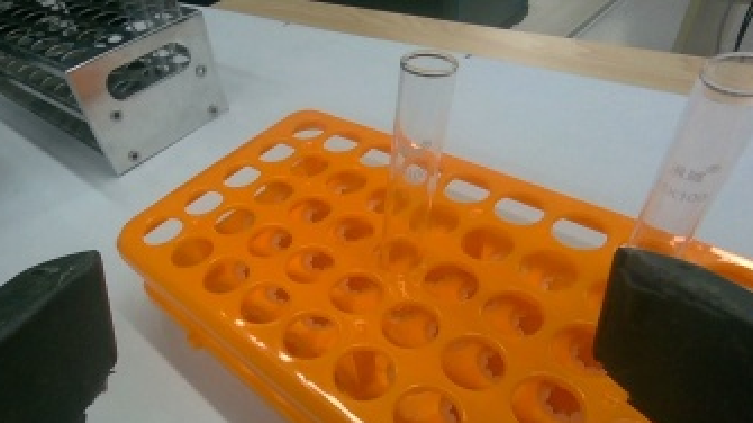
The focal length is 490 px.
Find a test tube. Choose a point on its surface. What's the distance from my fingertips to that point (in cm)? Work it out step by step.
Where the fingertips would meet: at (357, 298), depth ≈ 11.2 cm
Test tube: at (740, 79), depth ≈ 10.4 cm
Ahead = object depth - fingertip depth = 10.4 - 11.2 = -0.8 cm
Right of the fingertips ≈ 8.1 cm
Down from the fingertips ≈ -4.7 cm
Total distance = sqrt(ahead^2 + right^2 + down^2) = sqrt((-0.8)^2 + 8.1^2 + (-4.7)^2) = 9.4 cm
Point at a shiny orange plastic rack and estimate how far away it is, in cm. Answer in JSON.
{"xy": [432, 372], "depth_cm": 14.1}
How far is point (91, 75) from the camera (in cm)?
29.3
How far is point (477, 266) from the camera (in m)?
0.17
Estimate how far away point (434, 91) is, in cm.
12.6
